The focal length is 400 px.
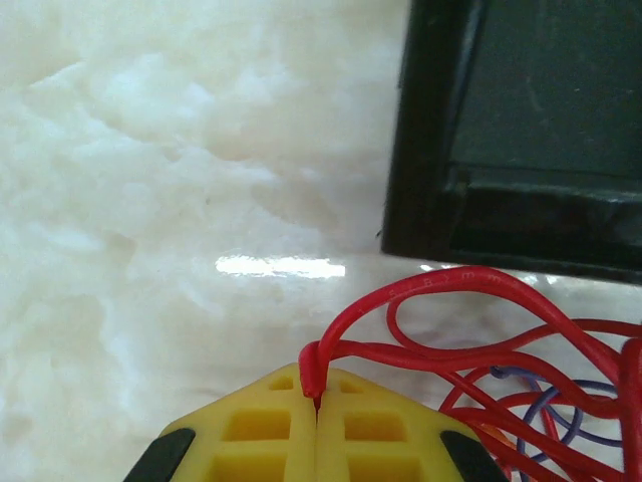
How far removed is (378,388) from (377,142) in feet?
0.249

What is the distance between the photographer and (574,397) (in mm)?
97

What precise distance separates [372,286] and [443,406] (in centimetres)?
4.0

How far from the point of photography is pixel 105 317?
0.137 m

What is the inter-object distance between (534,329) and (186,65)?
13.9 cm

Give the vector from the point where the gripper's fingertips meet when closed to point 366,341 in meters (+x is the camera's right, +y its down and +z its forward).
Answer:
(0.016, -0.004, 0.030)

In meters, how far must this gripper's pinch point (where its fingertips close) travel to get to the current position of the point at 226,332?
0.048

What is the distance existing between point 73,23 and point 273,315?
0.416ft

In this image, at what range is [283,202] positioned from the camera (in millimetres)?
128

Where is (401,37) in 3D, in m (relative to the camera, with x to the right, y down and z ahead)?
(0.027, -0.065, 0.123)

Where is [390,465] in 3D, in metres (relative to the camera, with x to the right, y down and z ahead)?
(0.012, 0.034, 0.060)

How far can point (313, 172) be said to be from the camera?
127mm

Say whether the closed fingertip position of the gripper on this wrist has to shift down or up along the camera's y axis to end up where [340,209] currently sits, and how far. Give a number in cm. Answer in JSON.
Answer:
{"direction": "up", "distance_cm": 4.5}

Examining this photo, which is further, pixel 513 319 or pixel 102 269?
pixel 102 269

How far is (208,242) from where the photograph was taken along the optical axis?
0.132m

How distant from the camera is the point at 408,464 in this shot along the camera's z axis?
0.060 m

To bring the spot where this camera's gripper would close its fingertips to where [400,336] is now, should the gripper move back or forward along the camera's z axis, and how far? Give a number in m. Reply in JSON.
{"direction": "forward", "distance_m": 0.027}

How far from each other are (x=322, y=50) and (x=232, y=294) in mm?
85

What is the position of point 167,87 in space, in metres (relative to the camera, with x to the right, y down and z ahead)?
(-0.051, -0.054, 0.135)

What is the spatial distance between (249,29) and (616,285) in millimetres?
139

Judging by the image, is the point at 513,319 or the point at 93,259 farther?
the point at 93,259

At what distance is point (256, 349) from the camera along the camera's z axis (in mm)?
129

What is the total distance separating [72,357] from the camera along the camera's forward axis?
0.457 ft

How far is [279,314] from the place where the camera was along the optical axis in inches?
5.05
